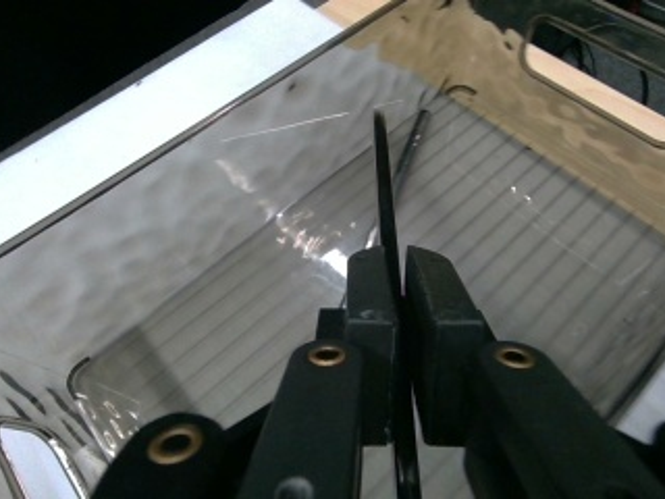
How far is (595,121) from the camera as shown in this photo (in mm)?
211

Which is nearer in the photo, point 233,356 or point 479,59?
point 233,356

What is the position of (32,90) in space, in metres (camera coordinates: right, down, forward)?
(-0.198, -0.105, 0.303)

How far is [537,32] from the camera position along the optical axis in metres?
0.210

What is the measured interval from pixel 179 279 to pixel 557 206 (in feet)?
0.601

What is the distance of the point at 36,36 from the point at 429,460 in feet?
1.127

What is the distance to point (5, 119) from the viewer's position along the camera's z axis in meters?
0.297

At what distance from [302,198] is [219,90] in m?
0.101

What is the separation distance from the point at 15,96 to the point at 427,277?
0.326 metres

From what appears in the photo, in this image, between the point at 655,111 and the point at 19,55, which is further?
the point at 19,55

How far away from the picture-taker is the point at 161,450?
56 mm

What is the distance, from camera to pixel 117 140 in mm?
264

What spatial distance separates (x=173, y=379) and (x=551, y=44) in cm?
22.8

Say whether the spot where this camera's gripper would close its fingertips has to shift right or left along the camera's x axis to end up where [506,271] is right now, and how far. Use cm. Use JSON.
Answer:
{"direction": "right", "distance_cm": 6.6}

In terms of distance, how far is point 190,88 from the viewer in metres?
0.281

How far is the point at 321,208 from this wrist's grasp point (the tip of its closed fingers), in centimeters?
12.0

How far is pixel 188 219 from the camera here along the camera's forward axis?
18.7 cm

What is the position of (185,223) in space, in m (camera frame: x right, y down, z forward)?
(-0.060, -0.011, 0.187)

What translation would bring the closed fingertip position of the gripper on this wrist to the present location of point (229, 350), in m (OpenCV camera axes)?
(-0.057, 0.037, 0.085)

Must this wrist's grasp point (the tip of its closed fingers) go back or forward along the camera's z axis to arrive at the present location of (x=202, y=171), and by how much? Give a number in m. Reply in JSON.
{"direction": "forward", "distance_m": 0.064}

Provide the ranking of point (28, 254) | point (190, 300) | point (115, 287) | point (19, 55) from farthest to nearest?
point (19, 55)
point (190, 300)
point (115, 287)
point (28, 254)

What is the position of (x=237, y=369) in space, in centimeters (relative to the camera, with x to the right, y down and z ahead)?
(-4.0, 5.1, 19.3)

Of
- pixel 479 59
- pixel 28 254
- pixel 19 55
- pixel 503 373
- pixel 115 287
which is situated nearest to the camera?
pixel 503 373

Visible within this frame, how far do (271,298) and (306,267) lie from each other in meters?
0.022

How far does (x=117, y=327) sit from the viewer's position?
0.653 feet

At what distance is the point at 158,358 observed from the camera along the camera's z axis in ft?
0.648
